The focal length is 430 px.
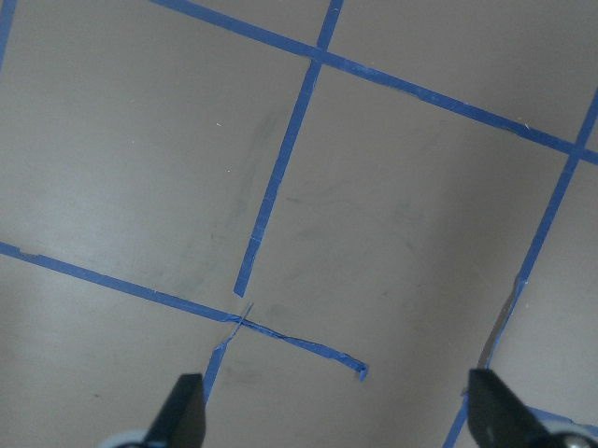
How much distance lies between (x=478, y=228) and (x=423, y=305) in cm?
8.4

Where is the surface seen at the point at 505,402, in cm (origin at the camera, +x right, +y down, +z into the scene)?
(5.7, 5.0, 12.1)

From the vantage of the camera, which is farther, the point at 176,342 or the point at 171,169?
the point at 176,342

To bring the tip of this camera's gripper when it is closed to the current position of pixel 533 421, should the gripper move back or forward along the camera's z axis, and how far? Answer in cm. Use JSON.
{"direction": "back", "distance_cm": 4.9}

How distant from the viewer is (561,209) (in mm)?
379

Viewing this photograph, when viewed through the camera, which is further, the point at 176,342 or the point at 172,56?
the point at 176,342

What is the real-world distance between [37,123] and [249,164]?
0.175 meters

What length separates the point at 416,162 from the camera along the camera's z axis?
36.8 cm

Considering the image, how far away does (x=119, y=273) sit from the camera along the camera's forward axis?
37.8 cm

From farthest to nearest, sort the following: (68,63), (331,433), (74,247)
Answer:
(331,433), (74,247), (68,63)

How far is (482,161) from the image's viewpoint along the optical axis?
36.9 cm

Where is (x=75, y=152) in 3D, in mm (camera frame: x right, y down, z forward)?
(-187, -61, 359)

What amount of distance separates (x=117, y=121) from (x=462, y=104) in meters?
0.285

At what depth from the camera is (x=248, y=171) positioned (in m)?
0.365

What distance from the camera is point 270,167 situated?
36.5 cm

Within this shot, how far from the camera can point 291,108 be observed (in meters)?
0.357

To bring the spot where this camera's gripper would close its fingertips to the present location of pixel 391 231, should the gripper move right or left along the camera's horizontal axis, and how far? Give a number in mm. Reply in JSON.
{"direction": "right", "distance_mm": 68}

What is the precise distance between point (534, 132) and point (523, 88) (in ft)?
0.125

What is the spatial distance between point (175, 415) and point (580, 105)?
15.57 inches

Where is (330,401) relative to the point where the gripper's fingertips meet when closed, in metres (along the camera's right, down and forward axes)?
(0.016, 0.107, 0.244)

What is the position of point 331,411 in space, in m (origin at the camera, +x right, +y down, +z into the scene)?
(0.029, 0.174, 0.406)

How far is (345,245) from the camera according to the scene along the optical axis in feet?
1.243

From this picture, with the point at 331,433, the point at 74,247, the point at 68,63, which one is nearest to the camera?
the point at 68,63

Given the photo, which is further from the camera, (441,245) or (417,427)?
(417,427)

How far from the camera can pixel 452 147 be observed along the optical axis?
0.366 m

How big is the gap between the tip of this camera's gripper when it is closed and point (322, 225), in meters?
0.223

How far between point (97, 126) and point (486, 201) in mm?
334
